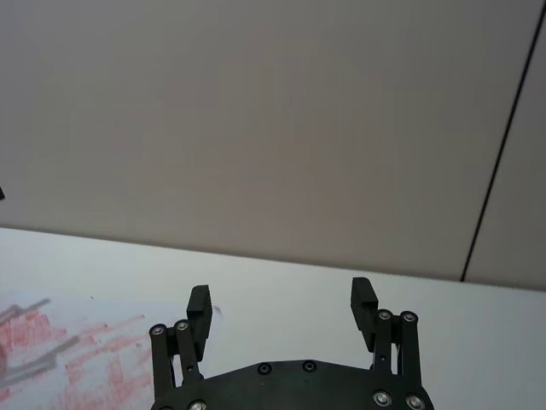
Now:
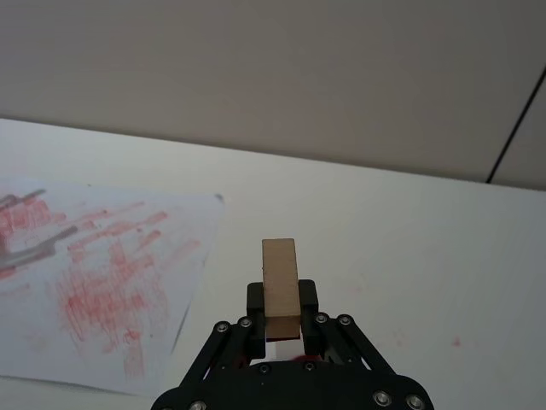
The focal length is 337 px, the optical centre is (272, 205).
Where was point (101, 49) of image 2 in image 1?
[115, 175]
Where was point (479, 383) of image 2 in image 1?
out of view
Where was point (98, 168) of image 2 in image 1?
[101, 281]
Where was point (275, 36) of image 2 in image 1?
[266, 167]
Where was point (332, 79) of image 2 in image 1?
[316, 201]
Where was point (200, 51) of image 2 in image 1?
[202, 178]
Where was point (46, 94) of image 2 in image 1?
[58, 210]
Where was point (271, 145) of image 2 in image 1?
[264, 256]
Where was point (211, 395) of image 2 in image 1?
on the gripper
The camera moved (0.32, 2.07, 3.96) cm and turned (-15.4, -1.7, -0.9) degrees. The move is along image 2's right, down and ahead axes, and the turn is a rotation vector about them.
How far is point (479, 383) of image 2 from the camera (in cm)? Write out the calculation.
In image 1: out of view, so can't triangulate
Depth by eye ≈ 23.3 cm
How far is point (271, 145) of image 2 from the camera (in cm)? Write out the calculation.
In image 1: (264, 256)
Lens distortion: small
Without the rotation = (264, 256) rotated by (15.4, 1.7, 0.9) degrees = (274, 165)
Parallax in y = 165 - 145 = 20 px
Pixels from centre = 165 - 205 = -40 px
Depth = (focal length * move down - pixels from centre * move ahead) / parallax = (337 * 2.07 - (-40) * 3.96) / 20 = (697.59 - (-158.4)) / 20 = 855.99 / 20 = 42.8 cm
